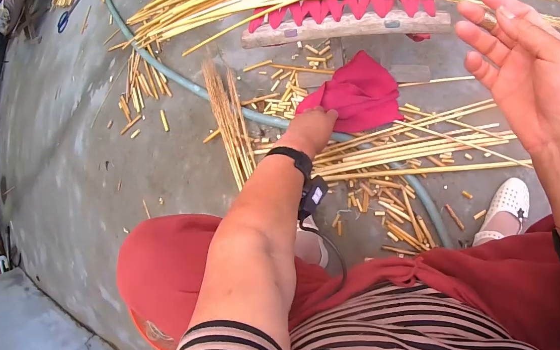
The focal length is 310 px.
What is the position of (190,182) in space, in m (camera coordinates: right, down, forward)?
(-0.244, 0.015, 0.818)

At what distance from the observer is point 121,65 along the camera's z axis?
0.903 meters

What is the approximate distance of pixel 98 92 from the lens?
96.0cm

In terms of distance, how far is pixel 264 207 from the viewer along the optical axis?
0.323 m

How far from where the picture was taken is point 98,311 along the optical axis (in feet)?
3.642

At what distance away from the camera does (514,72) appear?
0.177 metres

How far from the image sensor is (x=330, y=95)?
0.633 metres

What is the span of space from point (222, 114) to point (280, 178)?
41.2 centimetres

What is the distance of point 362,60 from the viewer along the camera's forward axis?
59.7 centimetres

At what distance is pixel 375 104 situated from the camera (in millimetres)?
615

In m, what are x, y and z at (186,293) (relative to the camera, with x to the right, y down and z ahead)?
(-0.108, 0.124, 0.313)

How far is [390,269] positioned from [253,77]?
0.563 metres

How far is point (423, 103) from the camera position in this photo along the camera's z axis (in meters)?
0.596

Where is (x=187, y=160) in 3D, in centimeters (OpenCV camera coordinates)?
(-25.5, -4.4, 82.0)
